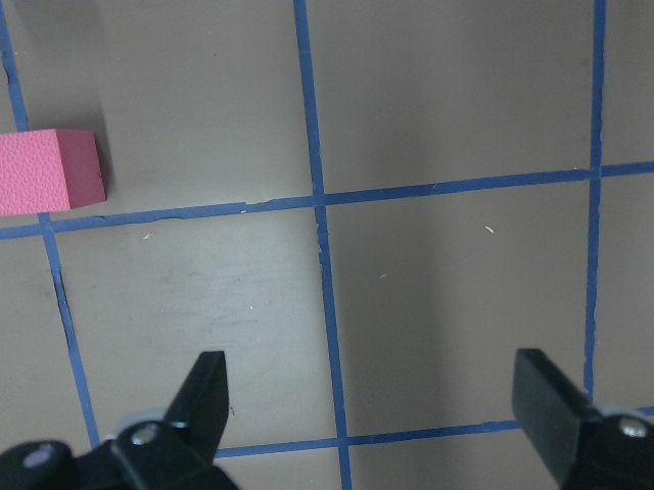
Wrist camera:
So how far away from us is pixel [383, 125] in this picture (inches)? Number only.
15.8
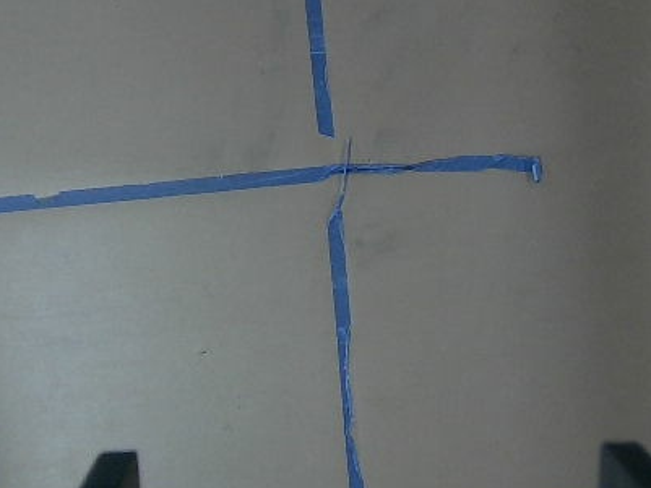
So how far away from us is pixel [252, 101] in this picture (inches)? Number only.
18.7
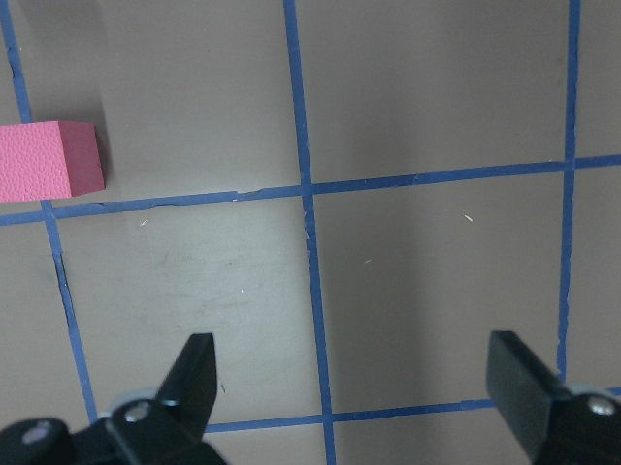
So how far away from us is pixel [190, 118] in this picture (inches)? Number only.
15.8
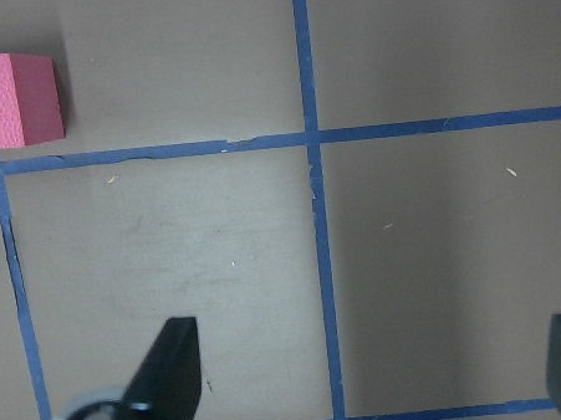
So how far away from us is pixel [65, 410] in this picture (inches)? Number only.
19.7
